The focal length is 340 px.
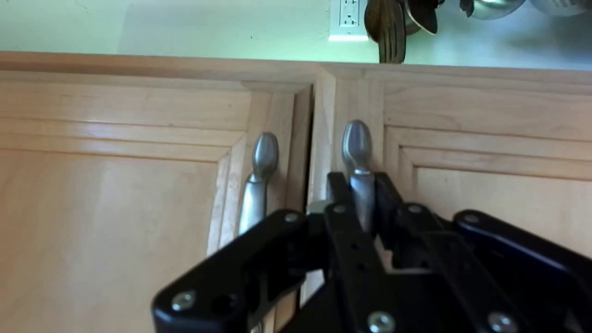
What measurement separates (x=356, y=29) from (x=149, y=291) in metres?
0.550

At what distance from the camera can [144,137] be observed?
0.224m

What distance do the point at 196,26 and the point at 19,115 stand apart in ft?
1.536

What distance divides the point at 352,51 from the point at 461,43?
0.188 m

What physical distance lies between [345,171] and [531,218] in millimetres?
106

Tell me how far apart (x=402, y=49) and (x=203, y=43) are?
36.0cm

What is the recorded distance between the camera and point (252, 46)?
0.622m

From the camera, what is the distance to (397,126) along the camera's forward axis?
20.2 centimetres

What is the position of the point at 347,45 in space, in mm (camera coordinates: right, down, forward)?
(88, -219, 606)

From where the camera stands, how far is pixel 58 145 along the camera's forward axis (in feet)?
0.753

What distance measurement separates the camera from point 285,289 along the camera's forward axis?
11.8cm

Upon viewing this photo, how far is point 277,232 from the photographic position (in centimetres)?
11.1

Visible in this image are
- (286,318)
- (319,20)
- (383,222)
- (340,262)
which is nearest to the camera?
(340,262)

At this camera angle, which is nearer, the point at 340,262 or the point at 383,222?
the point at 340,262

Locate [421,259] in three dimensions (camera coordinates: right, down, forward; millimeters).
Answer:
(39, 29, 106)

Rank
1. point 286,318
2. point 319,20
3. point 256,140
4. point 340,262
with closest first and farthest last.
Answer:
point 340,262 < point 286,318 < point 256,140 < point 319,20

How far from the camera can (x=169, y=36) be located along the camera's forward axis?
2.102 ft

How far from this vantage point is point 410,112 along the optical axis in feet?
0.676

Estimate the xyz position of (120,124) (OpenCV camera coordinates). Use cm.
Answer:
(-11.8, -2.9, 22.6)

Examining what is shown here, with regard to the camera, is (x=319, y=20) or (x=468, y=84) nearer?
(x=468, y=84)

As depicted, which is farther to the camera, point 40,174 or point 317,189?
point 40,174

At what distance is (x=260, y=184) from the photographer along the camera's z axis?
0.183 metres

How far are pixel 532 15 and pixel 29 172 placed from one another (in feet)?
2.434
